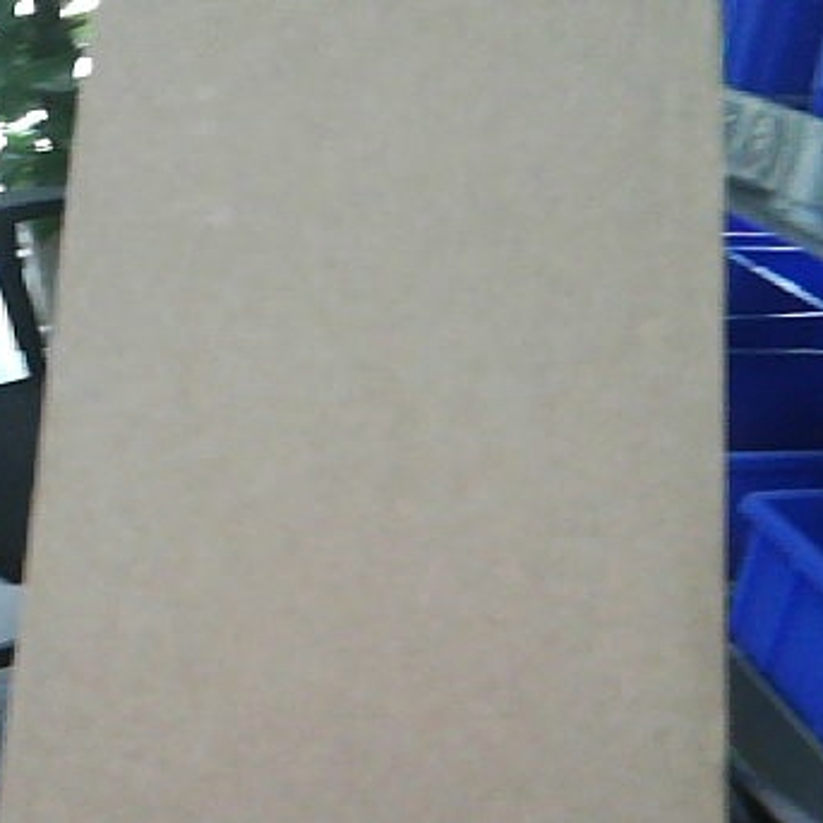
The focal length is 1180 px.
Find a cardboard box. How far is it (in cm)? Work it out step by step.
Location: (375, 481)
Endpoints: (27, 575), (725, 575)
Span in the image = 725 − 27 = 698 px
True span ≈ 4.6 cm
Depth = focal length × true span ÷ span in the image = 1180 × 4.6 ÷ 698 = 7.8 cm
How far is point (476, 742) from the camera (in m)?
0.08
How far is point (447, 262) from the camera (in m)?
0.08
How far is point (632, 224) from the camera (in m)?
0.08
